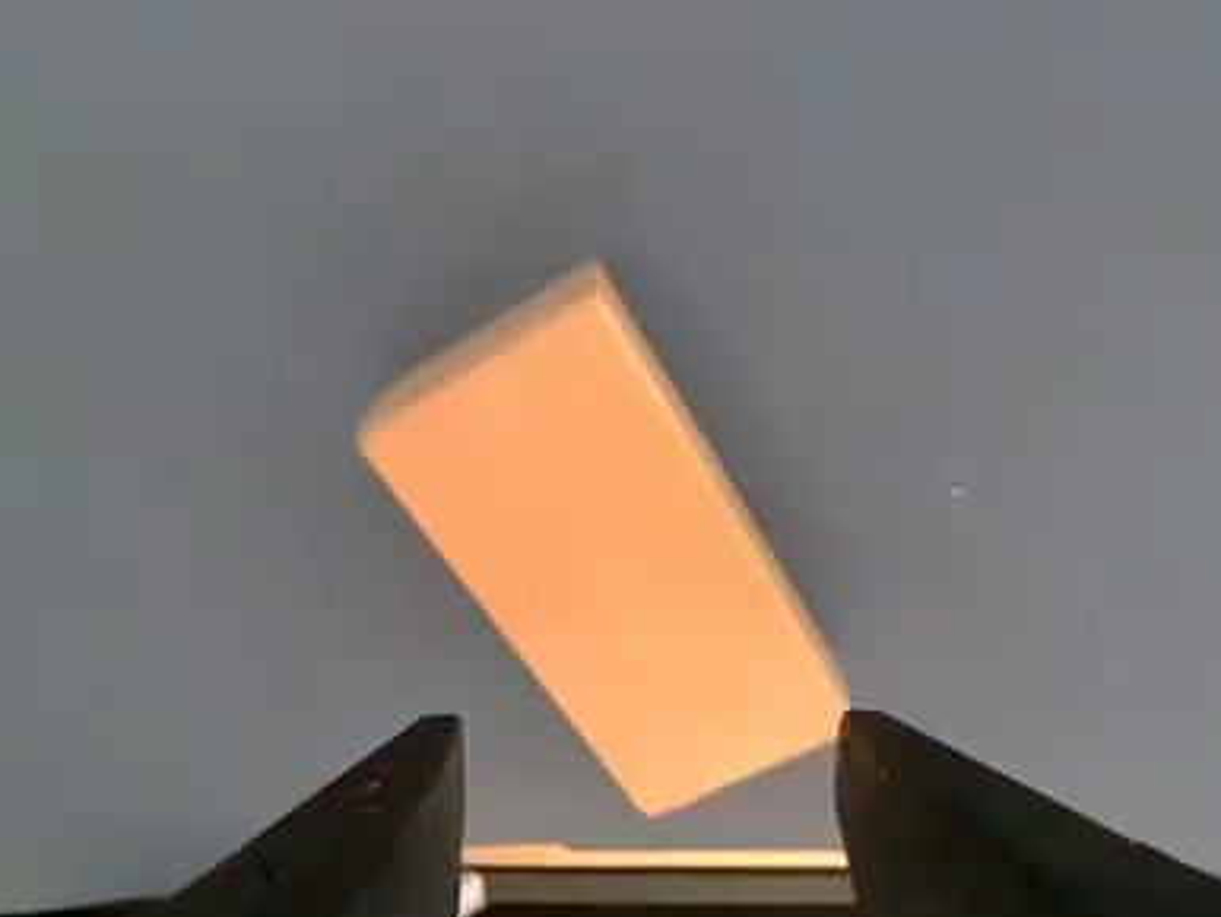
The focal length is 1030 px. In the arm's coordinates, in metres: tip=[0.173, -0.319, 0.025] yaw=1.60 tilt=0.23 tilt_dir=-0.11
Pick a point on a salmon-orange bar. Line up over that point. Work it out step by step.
Salmon-orange bar: pixel (604, 544)
Where the gripper would land: (641, 634)
Gap right in the image ≈ -0.005 m
Gap up in the image ≈ 0.013 m
Image right, in the arm's axes = (cos(yaw), sin(yaw)) = (cos(1.60), sin(1.60)) = (-0.029, 1.000)
Image up, in the arm's axes = (-sin(yaw), cos(yaw)) = (-1.000, -0.029)
Move = gap right × image right + gap up × image up = -0.005 × (-0.029, 1.000) + 0.013 × (-1.000, -0.029) = (-0.013, -0.005) m
Goal = tip + move = (0.173, -0.319) + (-0.013, -0.005) = (0.160, -0.324) m
Distance to move = √((-0.013)² + (-0.005)²) = 0.014 m
Already lined up (within 0.02 m)? 0.014 < 0.02, so yes
